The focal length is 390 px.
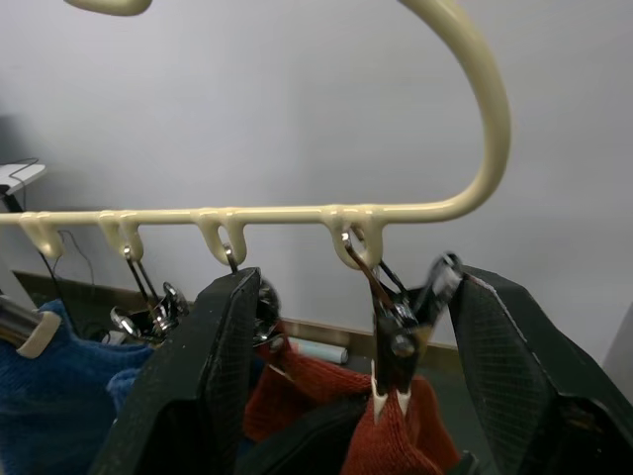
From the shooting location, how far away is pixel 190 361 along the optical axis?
2.61 inches

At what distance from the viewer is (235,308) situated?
0.08 metres

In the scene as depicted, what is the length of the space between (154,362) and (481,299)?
0.07m

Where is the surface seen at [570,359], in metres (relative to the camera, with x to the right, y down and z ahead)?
(0.043, 0.021, 0.065)

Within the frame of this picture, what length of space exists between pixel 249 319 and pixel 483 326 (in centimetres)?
5.4

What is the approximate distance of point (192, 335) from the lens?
7.2 centimetres

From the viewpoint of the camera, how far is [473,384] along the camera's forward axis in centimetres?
8.8

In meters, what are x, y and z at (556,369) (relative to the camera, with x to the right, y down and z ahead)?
(0.040, 0.022, 0.063)

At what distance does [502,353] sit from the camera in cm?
7.4

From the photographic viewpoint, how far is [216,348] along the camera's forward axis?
0.07 m

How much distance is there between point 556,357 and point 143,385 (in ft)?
0.23

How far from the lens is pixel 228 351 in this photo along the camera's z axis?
74 mm

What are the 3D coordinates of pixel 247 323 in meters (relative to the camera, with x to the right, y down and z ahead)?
(-0.016, 0.021, 0.091)

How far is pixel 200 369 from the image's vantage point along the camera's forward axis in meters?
0.06

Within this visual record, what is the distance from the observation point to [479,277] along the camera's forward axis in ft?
0.29
